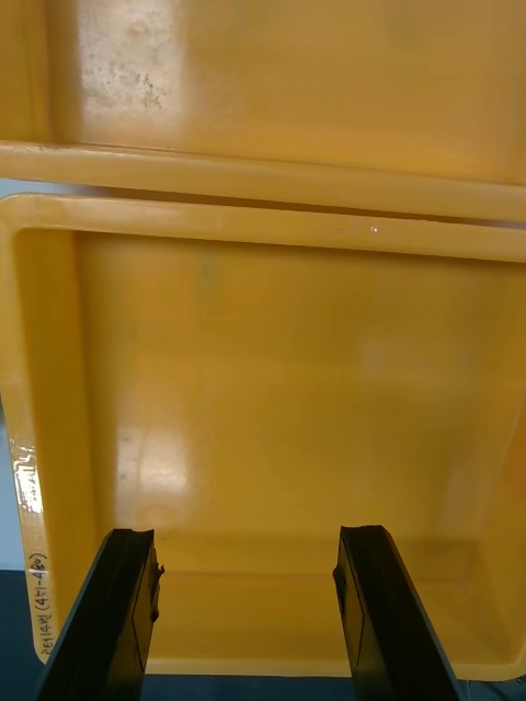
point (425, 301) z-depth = 272 millimetres.
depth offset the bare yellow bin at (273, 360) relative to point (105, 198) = 95 millimetres.
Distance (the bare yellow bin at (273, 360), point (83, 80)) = 191 millimetres.
